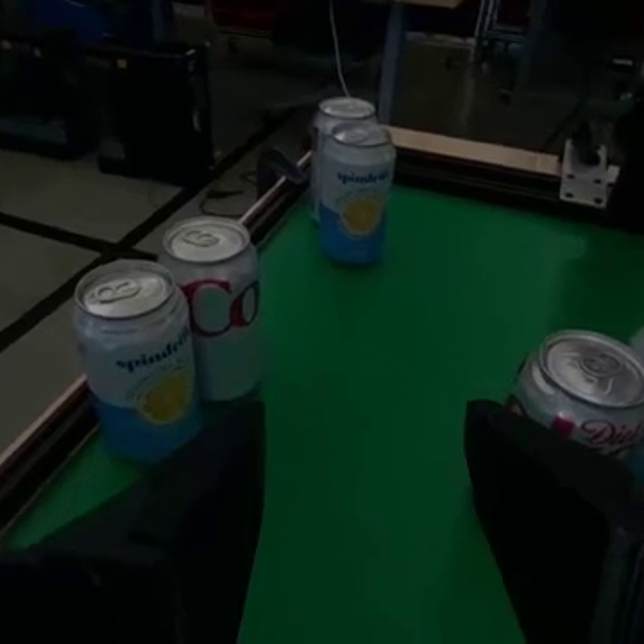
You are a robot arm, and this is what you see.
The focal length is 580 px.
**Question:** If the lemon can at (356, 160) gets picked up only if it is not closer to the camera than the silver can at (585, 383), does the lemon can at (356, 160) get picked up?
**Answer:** yes

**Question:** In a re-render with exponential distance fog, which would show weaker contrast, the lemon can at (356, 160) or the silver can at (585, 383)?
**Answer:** the lemon can

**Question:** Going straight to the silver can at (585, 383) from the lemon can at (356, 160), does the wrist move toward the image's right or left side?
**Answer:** right

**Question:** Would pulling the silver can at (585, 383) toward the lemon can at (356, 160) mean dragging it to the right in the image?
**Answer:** no

